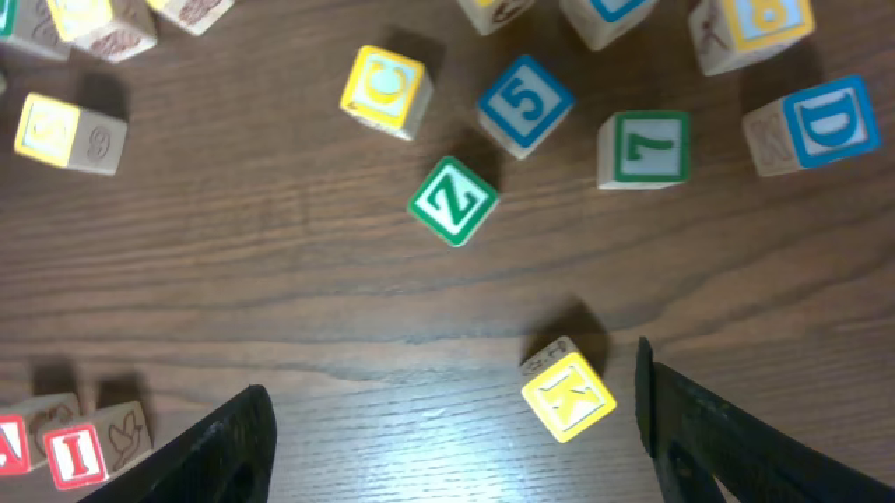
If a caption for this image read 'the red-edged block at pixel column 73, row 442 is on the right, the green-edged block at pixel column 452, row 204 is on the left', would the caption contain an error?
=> yes
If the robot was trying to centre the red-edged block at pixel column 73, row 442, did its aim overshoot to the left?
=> no
